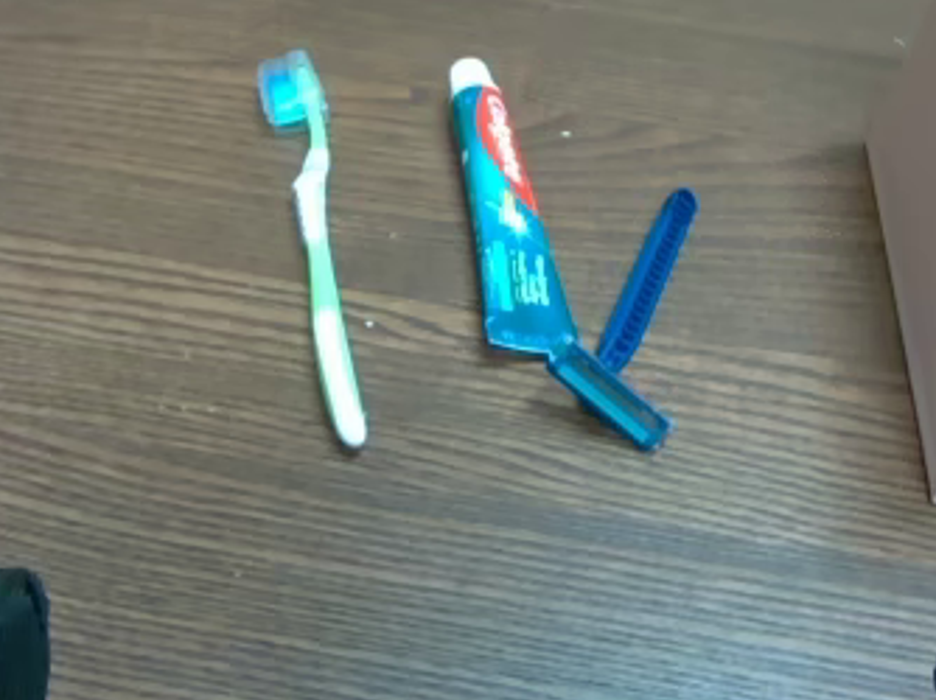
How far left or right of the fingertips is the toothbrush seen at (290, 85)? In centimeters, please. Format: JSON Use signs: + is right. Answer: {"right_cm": -8.6}
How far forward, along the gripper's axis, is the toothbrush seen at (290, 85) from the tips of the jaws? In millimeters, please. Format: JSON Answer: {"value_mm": 298}
